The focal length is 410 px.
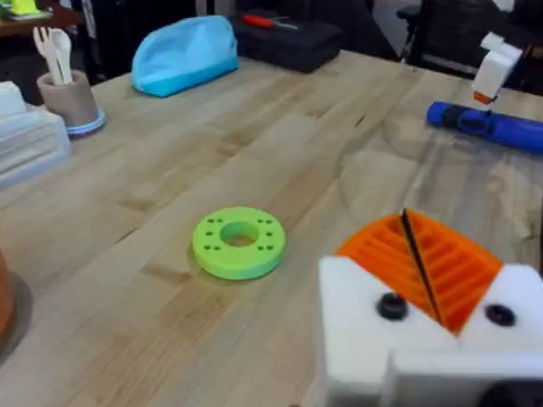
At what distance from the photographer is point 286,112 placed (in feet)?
2.197

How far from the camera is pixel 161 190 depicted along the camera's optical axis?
1.584ft

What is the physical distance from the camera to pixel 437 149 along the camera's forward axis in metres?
0.596

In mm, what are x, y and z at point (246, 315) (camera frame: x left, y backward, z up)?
(21, -345, -94)

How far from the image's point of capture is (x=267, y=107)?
2.222ft

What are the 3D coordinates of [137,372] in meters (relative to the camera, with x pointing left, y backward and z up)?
(0.096, -0.303, -0.122)

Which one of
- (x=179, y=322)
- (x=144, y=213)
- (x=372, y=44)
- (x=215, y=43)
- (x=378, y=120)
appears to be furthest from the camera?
(x=372, y=44)

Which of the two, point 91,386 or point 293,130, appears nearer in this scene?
point 91,386

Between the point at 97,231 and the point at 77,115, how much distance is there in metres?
0.211

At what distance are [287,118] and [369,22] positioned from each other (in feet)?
4.488

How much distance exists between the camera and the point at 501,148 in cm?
61.0

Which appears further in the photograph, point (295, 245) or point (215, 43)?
point (215, 43)

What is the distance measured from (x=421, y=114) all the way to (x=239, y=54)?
15.80 inches

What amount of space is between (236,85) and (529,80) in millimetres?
1315

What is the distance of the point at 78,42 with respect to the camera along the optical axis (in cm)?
266.4

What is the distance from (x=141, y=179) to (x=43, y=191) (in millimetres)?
103

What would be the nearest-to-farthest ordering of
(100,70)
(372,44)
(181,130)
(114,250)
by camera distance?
(114,250) → (181,130) → (372,44) → (100,70)

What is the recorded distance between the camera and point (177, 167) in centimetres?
52.1

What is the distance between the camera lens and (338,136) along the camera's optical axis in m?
0.611

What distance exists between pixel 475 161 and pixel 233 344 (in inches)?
17.42

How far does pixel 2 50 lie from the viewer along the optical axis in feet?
8.835

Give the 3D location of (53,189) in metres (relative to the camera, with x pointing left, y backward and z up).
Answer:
(0.241, -0.476, 0.016)

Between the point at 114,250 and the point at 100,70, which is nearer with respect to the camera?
the point at 114,250
